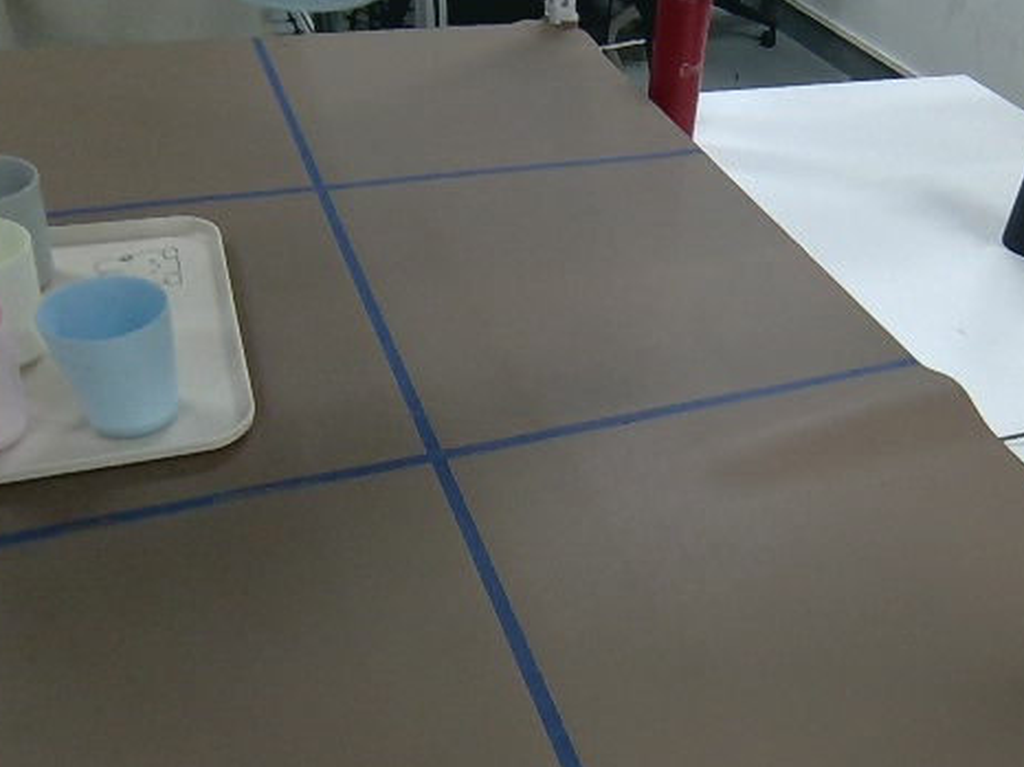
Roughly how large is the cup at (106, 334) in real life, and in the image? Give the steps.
Actual span ≈ 10.3 cm
Endpoints: (97, 277), (123, 435)
Span in pixels = √((123 − 97)² + (435 − 277)²) = 160 px
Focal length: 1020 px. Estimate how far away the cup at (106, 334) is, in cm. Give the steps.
Depth = focal length × actual span ÷ span in pixels = 1020 × 10.3 ÷ 160 = 65.7 cm
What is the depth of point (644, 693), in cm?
55.8
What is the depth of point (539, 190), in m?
0.99
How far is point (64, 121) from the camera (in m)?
1.00
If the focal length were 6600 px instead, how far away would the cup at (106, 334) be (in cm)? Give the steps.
Depth = focal length × actual span ÷ span in pixels = 6600 × 10.3 ÷ 160 = 424.9 cm
